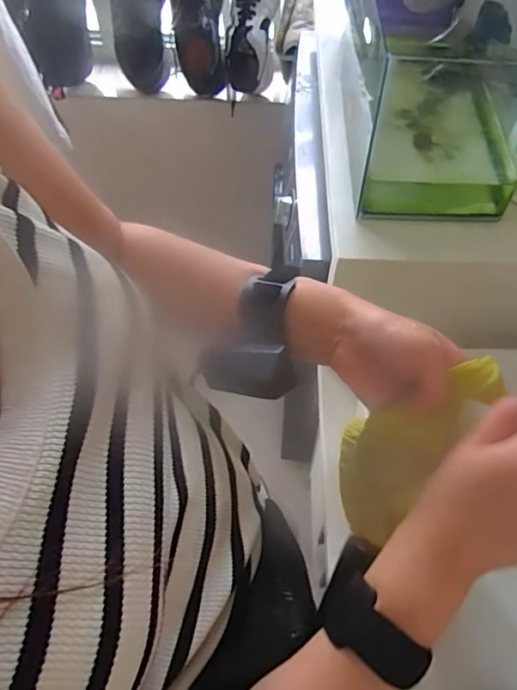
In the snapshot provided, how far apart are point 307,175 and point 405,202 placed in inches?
24.96

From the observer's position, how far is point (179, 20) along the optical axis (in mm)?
1049

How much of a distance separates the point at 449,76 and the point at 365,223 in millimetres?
361

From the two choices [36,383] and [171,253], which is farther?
[171,253]

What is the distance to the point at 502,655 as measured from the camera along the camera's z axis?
0.555 m

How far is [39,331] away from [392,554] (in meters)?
0.222

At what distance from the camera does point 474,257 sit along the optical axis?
584 mm

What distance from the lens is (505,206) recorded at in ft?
1.921

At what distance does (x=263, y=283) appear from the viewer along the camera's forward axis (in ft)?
1.244

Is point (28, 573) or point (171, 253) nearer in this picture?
point (28, 573)

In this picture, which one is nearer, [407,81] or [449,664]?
[449,664]

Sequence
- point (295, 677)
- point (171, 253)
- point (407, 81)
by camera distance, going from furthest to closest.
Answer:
point (407, 81) → point (171, 253) → point (295, 677)

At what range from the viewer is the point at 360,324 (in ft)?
1.117

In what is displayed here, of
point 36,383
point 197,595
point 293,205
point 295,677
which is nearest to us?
point 36,383

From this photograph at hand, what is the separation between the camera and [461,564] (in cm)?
27.7

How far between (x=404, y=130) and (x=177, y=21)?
66.6 cm

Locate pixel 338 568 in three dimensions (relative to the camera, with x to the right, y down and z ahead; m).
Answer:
(0.059, 0.154, 0.364)

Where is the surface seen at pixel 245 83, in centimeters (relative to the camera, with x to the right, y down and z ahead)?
(-2.2, -57.5, 111.8)

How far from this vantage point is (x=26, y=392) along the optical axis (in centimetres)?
23.3

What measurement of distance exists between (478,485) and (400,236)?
1.274 ft

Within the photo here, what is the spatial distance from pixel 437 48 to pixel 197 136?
694mm

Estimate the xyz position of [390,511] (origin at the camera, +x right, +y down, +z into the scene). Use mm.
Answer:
(106, 129, 402)

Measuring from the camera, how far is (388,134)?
24.79 inches
